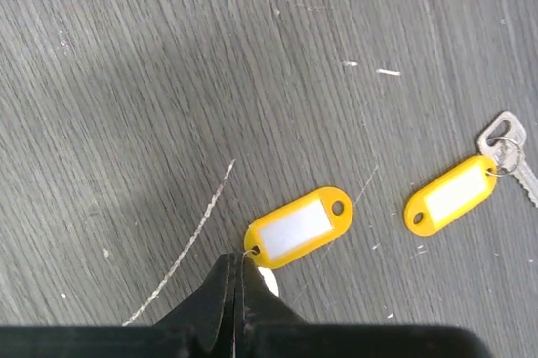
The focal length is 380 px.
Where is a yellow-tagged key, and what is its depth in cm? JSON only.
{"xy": [462, 188], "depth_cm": 16.8}
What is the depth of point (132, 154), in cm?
14.3
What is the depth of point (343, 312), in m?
0.171
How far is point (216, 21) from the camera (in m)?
0.141
